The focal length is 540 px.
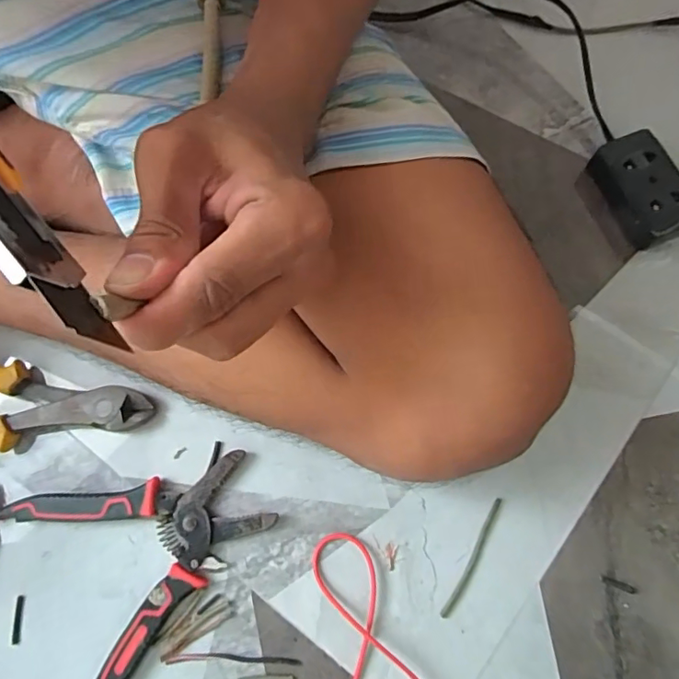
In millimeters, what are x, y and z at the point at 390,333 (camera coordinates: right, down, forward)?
(23, -3, 247)

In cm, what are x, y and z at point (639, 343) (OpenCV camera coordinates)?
(20.3, 0.3, 36.6)

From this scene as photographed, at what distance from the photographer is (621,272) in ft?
1.266

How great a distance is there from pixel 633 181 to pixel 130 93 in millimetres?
331

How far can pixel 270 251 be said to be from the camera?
174mm

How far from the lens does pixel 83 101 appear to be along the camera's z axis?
294 millimetres

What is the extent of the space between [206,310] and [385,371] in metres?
0.106

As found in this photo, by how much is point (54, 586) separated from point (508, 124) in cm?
45.0

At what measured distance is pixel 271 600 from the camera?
1.066 ft

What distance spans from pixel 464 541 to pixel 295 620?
0.114m

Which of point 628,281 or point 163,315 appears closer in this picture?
point 163,315

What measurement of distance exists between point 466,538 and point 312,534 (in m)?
0.096

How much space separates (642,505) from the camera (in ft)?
1.106

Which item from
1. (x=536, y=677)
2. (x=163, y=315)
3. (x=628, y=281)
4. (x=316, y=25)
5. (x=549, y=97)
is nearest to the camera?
(x=163, y=315)

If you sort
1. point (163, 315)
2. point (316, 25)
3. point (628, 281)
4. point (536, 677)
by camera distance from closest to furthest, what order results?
point (163, 315)
point (316, 25)
point (536, 677)
point (628, 281)

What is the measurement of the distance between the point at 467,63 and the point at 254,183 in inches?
13.11

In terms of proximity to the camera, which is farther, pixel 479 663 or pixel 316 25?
pixel 479 663

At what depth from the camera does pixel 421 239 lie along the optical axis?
0.811 ft

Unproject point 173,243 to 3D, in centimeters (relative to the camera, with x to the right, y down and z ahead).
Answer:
(-5.3, -3.1, 17.2)

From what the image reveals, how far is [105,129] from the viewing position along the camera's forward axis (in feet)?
0.968

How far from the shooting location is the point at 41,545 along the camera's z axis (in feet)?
1.096

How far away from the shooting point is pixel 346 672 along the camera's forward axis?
31.2 cm

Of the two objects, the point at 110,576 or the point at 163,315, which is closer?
the point at 163,315
